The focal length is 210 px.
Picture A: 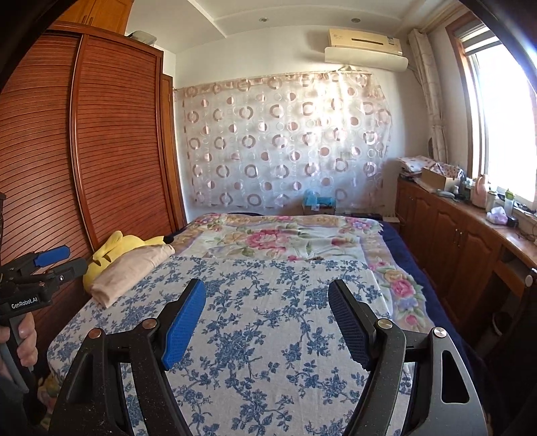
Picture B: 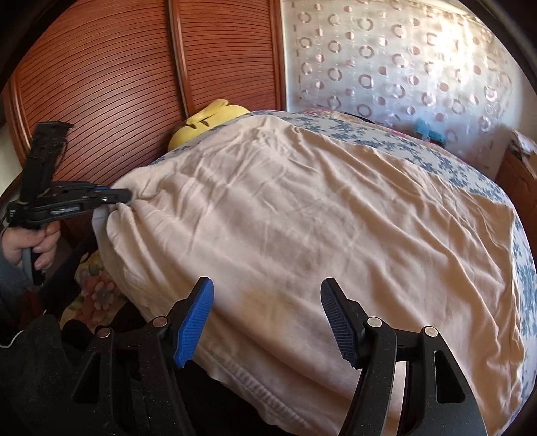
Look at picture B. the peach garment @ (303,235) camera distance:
16.3 centimetres
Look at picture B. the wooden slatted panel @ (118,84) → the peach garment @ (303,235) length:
82.2 centimetres
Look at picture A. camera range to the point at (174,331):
7.2 centimetres
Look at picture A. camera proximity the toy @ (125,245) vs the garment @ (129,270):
The garment
